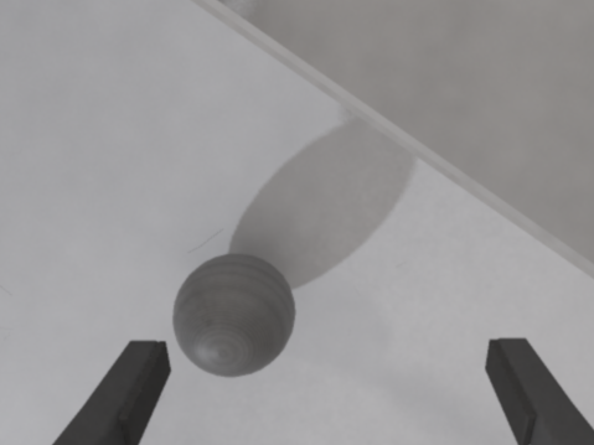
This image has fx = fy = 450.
<question>Is the ball near <233, 315> less than 6 cm from the camera? True or false?</question>
<answer>false</answer>
<question>Which is closer to the camera if you compare the point at <127, 73> and the point at <390, 326>? Tell me briefly.</question>
<answer>It's the point at <127, 73>.</answer>
<question>Roughly how much farther back than the point at <222, 203> is the point at <96, 379>? Tell me briefly.</question>
<answer>Depth difference is 4.0 cm.</answer>
<question>Which is closest to the camera between the point at <211, 392> and the point at <432, 77>? Tell me briefly.</question>
<answer>It looks like the point at <211, 392> is nearer.</answer>
<question>What's the camera's distance to the point at <269, 122>? Tell me briefly.</question>
<answer>15.8 cm.</answer>
<question>How far off is the ball near <233, 315> from the point at <432, 77>? Tell me briefly.</question>
<answer>About 95.9 cm apart.</answer>
